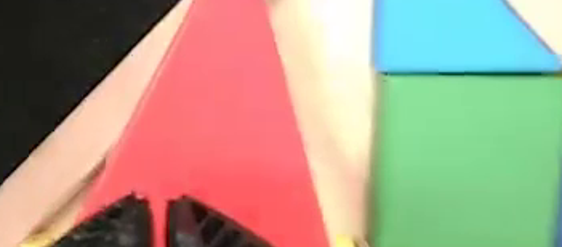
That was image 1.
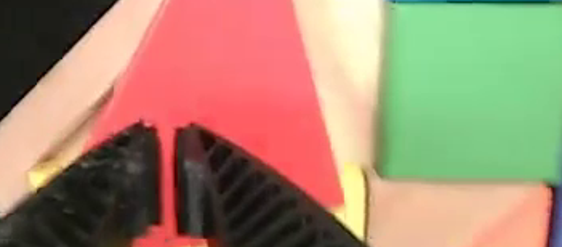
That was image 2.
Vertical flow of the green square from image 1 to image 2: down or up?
up
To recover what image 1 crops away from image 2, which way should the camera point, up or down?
down
